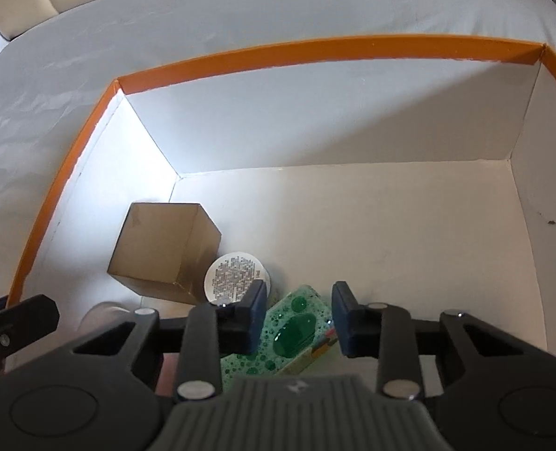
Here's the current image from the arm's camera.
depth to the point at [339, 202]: 25.2 cm.
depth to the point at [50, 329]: 13.5 cm.
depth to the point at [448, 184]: 23.7 cm.
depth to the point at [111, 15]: 64.3 cm.
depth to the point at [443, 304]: 19.8 cm.
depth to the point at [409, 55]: 17.3 cm.
